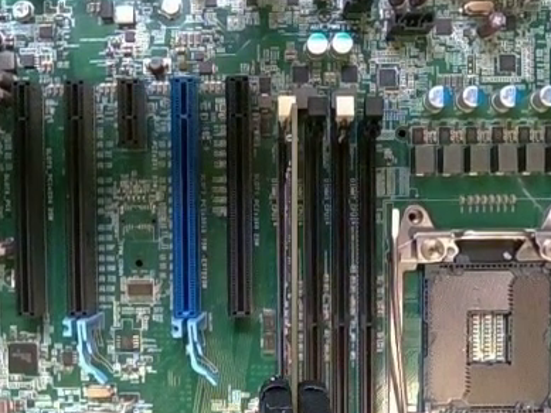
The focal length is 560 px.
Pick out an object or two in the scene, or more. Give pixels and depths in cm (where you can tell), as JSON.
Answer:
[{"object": "green motherboard", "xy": [133, 221], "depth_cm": 21.6}, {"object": "open processor socket", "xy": [489, 333], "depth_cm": 21.6}, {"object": "ram", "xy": [286, 248]}]

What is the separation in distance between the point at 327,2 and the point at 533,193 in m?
0.11

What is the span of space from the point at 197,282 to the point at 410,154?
95mm

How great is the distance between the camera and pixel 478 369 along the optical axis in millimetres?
215

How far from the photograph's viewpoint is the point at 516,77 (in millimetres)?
222

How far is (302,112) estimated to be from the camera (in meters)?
0.21

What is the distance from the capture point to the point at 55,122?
8.49 inches

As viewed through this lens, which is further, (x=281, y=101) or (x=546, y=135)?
(x=546, y=135)

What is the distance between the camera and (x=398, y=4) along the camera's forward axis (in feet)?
0.72

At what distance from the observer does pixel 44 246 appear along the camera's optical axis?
0.21 meters

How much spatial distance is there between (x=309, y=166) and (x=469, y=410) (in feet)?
0.37

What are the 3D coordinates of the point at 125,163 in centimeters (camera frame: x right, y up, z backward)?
(-5.9, 1.7, -21.6)

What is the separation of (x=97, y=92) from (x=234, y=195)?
68 mm

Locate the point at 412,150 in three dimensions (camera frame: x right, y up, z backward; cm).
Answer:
(5.2, 2.1, -21.7)

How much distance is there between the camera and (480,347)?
0.22m

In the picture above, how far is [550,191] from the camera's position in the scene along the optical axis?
0.22 meters
